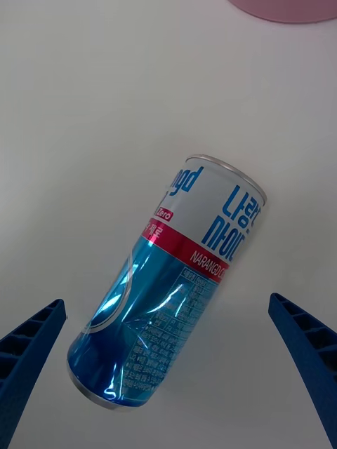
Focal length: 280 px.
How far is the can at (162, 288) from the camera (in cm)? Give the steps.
Physical size ≈ 13.0 cm
Edges: (93, 401), (236, 169)
Apparent size = √((236 − 93)² + (401 − 169)²) = 273 px
Distance from the camera = focal length × physical size ÷ apparent size = 280 × 13.0 ÷ 273 = 13.3 cm
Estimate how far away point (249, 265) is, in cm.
17.5
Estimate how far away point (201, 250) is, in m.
0.13
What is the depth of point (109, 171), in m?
0.21
